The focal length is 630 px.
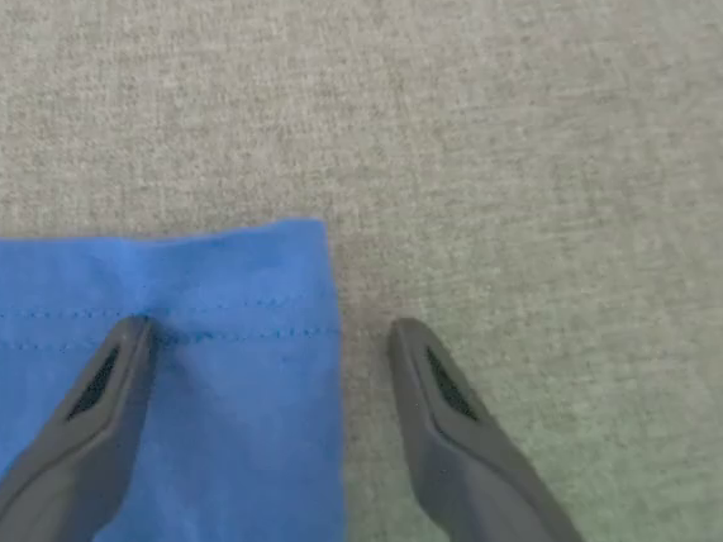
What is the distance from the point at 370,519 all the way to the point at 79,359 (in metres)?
0.056

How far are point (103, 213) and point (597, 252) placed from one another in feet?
0.298

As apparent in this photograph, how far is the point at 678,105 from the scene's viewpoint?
0.131 m

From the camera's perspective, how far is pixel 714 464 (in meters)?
0.109

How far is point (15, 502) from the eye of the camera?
6.5 centimetres

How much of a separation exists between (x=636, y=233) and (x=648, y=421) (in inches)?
1.33

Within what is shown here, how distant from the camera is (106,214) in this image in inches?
4.35

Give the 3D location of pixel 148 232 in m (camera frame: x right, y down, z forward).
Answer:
(-0.040, -0.007, 0.113)

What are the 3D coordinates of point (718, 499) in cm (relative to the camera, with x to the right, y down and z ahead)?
(5.7, 3.6, 10.8)

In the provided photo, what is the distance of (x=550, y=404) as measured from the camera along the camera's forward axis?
109 millimetres

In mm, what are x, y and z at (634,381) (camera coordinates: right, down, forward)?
(45, 18, 111)

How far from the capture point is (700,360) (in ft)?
0.373

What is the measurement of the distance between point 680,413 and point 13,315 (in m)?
0.115

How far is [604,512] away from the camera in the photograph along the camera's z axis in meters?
0.104

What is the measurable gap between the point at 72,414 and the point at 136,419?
0.41 inches

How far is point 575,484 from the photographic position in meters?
0.105

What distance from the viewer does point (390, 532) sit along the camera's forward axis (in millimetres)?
99

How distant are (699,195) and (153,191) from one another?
102mm
